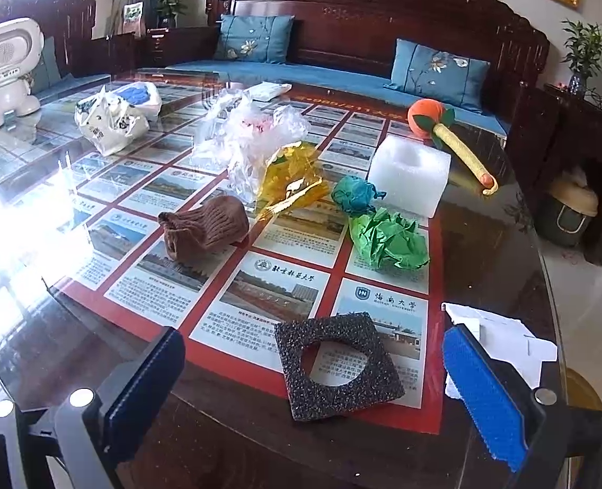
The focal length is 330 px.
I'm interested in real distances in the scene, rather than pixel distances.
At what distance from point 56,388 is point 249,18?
6.879 ft

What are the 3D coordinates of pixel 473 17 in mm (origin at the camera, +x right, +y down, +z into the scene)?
(888, -1185, 1217)

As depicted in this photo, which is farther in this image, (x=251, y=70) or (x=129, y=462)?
(x=251, y=70)

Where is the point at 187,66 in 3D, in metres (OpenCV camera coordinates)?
(-0.639, -0.982, 1.541)

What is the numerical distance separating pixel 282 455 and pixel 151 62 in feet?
6.49

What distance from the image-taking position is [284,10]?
160.8 centimetres

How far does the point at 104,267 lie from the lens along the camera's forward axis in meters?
0.24

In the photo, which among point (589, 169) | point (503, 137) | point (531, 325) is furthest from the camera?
point (589, 169)

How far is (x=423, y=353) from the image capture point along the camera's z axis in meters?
0.21

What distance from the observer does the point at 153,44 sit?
4.782 feet

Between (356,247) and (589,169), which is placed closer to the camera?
(356,247)

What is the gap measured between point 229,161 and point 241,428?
23.8 cm

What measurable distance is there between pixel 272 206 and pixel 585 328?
51.22 inches

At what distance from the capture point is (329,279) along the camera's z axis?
0.26m

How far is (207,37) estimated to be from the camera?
5.554 feet

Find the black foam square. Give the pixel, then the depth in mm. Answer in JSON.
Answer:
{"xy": [338, 368], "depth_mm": 195}

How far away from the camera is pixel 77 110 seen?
0.40 metres

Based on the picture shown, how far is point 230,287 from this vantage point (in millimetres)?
240

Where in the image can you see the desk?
(21, 319)
